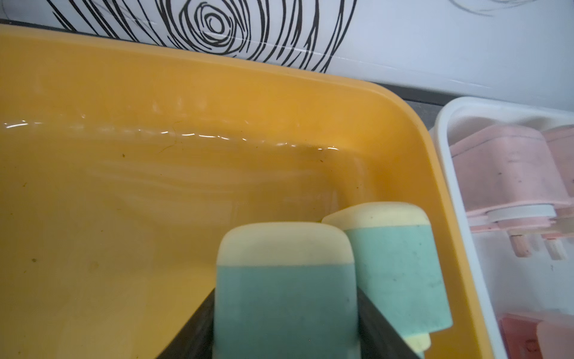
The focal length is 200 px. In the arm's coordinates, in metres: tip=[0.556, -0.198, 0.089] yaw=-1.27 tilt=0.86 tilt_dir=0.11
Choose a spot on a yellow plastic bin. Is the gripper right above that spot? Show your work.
Yellow plastic bin: at (158, 146)
Spot straight below the gripper: (285, 294)
Offset right in the picture ~ -0.098 m
Offset up in the picture ~ 0.103 m
Picture right, in the arm's axes = (cos(yaw), sin(yaw)) = (cos(-1.27), sin(-1.27)) = (0.296, -0.955)
Picture up, in the arm's axes = (-sin(yaw), cos(yaw)) = (0.955, 0.296)
Move = offset right * picture right + offset up * picture up = -0.098 * (0.296, -0.955) + 0.103 * (0.955, 0.296) = (0.069, 0.124) m
Goal = tip + move = (0.556, -0.198) + (0.069, 0.124) = (0.625, -0.074) m
Distance to move = sqrt(0.069**2 + 0.124**2) = 0.142 m
Lined up (within 0.02 m)? 0.142 >= 0.02, so no
